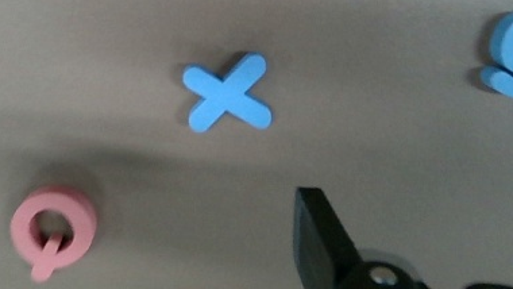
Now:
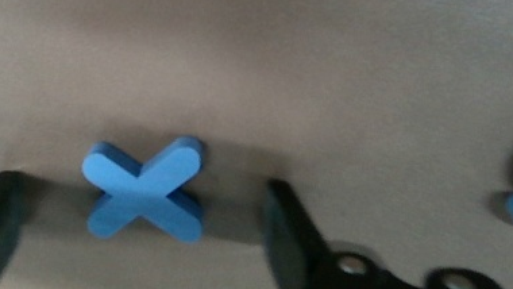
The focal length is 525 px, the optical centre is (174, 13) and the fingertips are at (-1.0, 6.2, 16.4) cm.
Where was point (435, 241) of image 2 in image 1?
[435, 111]
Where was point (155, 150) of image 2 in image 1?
[233, 63]
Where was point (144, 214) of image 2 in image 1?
[229, 109]
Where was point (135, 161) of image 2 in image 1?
[219, 73]
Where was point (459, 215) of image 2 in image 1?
[450, 89]
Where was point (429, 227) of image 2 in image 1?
[430, 101]
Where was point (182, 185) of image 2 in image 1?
[254, 85]
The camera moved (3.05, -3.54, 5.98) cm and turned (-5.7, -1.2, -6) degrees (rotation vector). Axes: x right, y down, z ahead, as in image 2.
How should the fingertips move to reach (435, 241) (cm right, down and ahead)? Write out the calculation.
Same point in image 1: (435, 111)
Lens distortion: small
Corrected for the turn = (435, 111) rotated by (5.7, 1.2, 6) degrees = (436, 86)
Shift in y = 86 - 241 = -155 px
Pixels from centre = 86 - 13 = 73 px
Depth = (focal length × move down - pixels from centre × move ahead) / shift = (525 × (-3.54) - 73 × 5.98) / (-155) = (-1858.5 - 436.54) / (-155) = -2295.04 / (-155) = 14.8 cm
Right of the camera = (x - centre x) × depth / focal length = (435 - 174) × 14.8 / 525 = 7.4 cm
Down from the camera = (y - centre y) × depth / focal length = (241 - 13) × 14.8 / 525 = 6.4 cm
From the fingertips = (right, down, depth) - fingertips = (7.4, 6.4, 14.8) - (-1.0, 6.2, 16.4) = (8.4, 0.2, -1.6) cm
Would closing now pinch that exact spot? no
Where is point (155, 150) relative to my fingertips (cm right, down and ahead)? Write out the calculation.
Same point in image 1: (233, 63)
Lens distortion: small
Corrected for the turn = (233, 63) rotated by (5.7, 1.2, 6) degrees = (241, 17)
Shift in y = 17 - 150 = -133 px
Pixels from centre = 17 - 13 = 4 px
Depth = (focal length × move down - pixels from centre × move ahead) / shift = (525 × (-3.54) - 4 × 5.98) / (-133) = (-1858.5 - 23.92) / (-133) = -1882.42 / (-133) = 14.2 cm
Right of the camera = (x - centre x) × depth / focal length = (155 - 174) × 14.2 / 525 = -0.5 cm
Down from the camera = (y - centre y) × depth / focal length = (150 - 13) × 14.2 / 525 = 3.7 cm
From the fingertips = (right, down, depth) - fingertips = (-0.5, 3.7, 14.2) - (-1.0, 6.2, 16.4) = (0.5, -2.5, -2.2) cm
Would closing now pinch that exact spot? no
